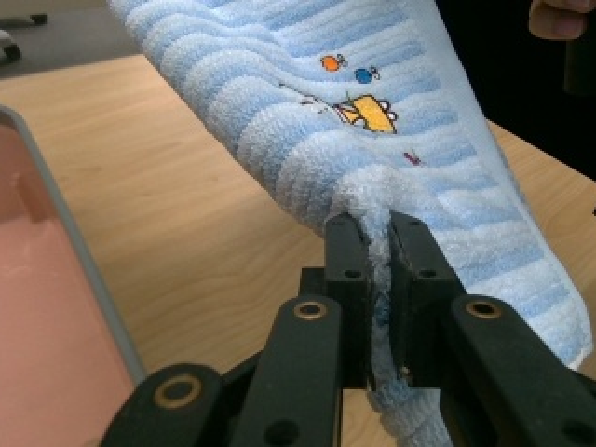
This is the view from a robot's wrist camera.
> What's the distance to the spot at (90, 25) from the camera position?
185.8 cm.
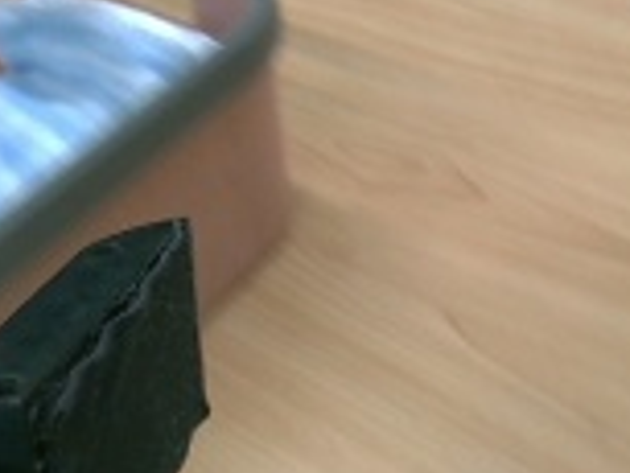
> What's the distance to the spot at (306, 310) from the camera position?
28.0 cm.
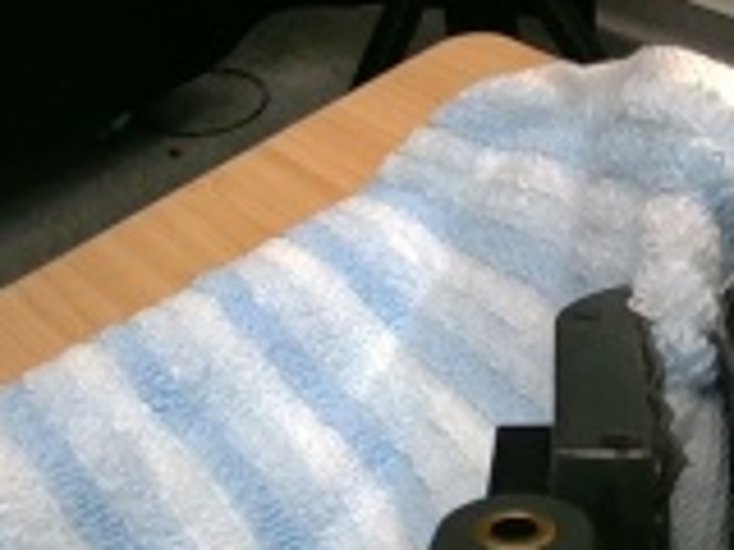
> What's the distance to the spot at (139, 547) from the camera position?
13.1 cm.
